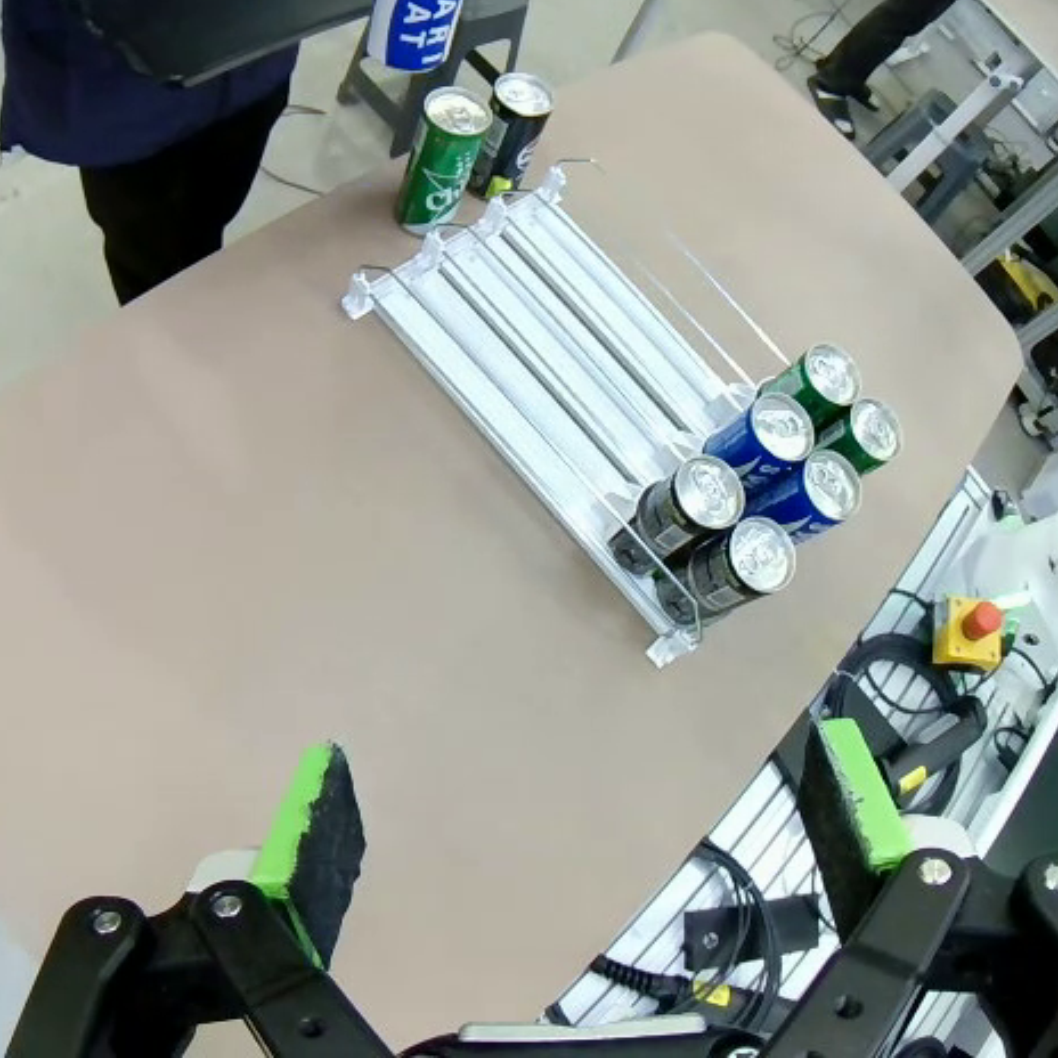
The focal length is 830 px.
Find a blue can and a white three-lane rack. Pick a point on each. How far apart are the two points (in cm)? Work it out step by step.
Blue can: pixel (769, 441), depth: about 54.0 cm
White three-lane rack: pixel (514, 311), depth: about 67.4 cm
Gap in the image plane: about 21.1 cm
Depth gap = 67.4 - 54.0 = 13.4 cm
Total distance = sqrt(gap in the image plane^2 + depth gap^2) = sqrt(21.1^2 + 13.4^2) = 25.0 cm
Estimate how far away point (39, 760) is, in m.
0.465
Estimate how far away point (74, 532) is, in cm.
51.8
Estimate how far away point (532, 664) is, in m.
0.589
